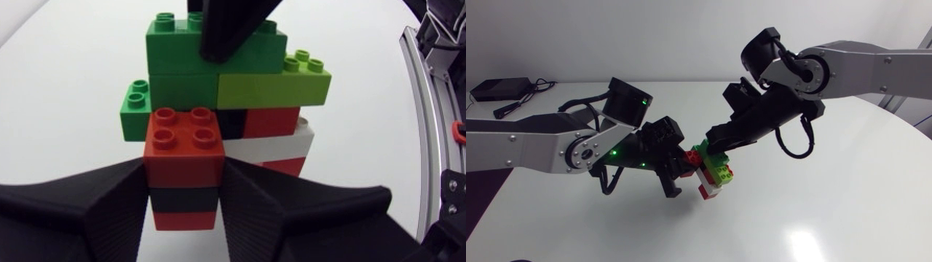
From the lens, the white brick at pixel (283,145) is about 13.9 cm away.
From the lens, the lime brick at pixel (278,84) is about 11.7 cm away.
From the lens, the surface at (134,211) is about 7.5 cm away.
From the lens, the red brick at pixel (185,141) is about 9.9 cm away.
